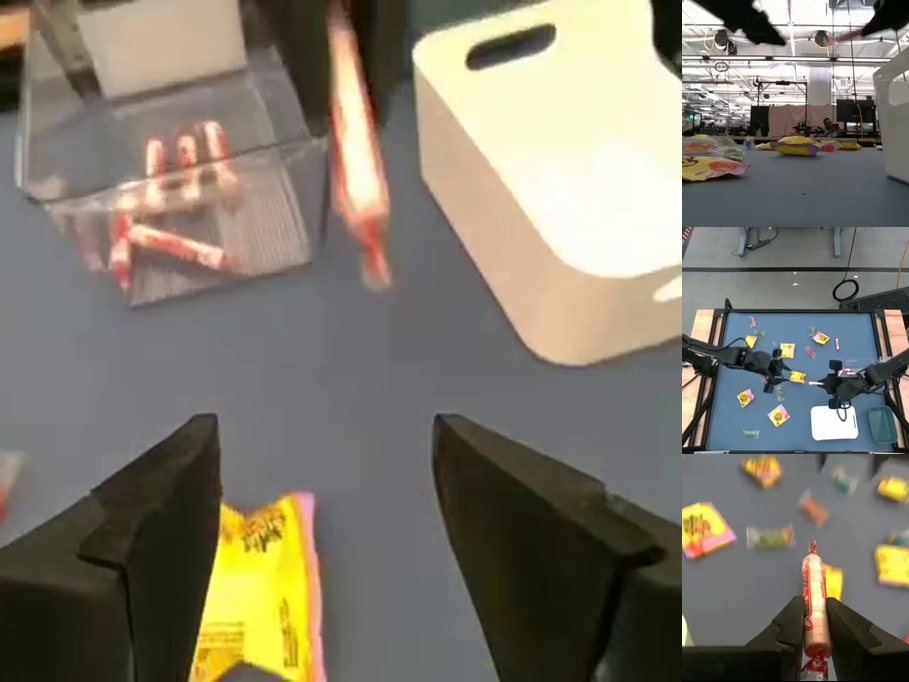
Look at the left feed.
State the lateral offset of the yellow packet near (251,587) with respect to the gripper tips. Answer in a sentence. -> The left/right displacement of the yellow packet near (251,587) relative to the tool tip is 1.9 cm left.
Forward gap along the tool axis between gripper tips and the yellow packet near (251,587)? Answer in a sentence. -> Along where the gripper points, the separation between its tips and the yellow packet near (251,587) is 10.3 cm.
